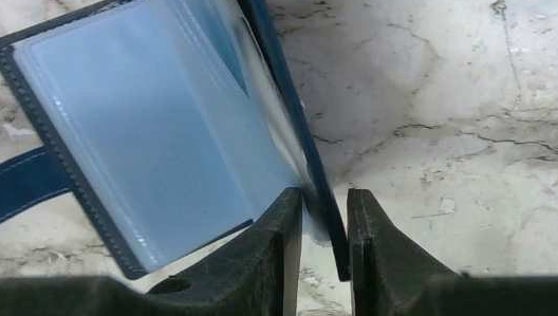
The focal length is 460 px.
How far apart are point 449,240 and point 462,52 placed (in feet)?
0.274

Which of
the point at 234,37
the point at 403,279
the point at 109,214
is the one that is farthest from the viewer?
the point at 109,214

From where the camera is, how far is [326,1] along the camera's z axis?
0.167 metres

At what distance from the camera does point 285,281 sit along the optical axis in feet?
0.339

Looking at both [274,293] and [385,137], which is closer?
[274,293]

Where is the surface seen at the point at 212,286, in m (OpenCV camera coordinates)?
(-0.010, 0.020, 0.075)

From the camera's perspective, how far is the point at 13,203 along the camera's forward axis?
0.634ft

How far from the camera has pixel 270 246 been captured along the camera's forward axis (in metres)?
0.097

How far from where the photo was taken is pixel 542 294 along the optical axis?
3.1 centimetres

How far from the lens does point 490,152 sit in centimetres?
17.1

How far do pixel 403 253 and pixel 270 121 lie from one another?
2.98 inches

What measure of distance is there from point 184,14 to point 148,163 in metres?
0.053

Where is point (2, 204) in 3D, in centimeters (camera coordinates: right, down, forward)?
(-10.4, 1.7, 19.2)

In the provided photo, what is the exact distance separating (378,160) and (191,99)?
0.079 meters

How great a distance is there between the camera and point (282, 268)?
9.8 centimetres

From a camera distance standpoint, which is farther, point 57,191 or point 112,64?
point 57,191

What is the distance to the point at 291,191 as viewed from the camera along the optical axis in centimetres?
14.3

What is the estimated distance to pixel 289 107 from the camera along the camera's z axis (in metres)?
0.131

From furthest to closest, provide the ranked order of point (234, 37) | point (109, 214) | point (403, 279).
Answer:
point (109, 214)
point (234, 37)
point (403, 279)

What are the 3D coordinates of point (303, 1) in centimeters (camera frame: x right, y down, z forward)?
(1.0, -5.9, 17.0)

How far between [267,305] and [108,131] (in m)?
0.108

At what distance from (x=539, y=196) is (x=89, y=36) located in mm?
177
